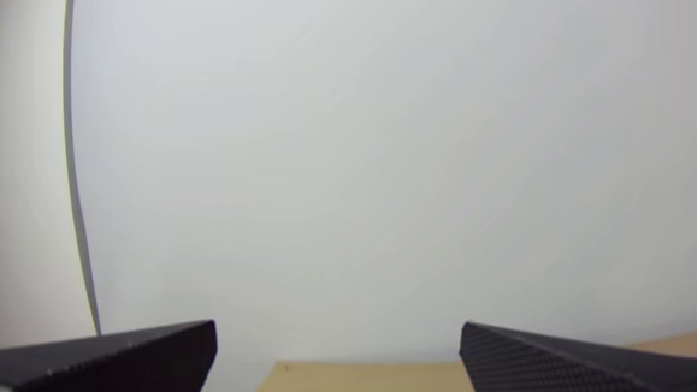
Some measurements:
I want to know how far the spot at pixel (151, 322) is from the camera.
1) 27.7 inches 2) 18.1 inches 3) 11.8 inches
1
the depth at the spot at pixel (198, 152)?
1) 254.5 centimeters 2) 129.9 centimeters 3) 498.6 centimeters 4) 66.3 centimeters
4
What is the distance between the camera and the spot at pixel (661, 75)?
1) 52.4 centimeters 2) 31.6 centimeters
1
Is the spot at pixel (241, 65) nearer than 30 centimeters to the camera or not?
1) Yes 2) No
2
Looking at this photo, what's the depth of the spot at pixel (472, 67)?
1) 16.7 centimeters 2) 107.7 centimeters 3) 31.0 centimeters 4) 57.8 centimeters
4
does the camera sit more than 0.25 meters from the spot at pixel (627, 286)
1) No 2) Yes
2
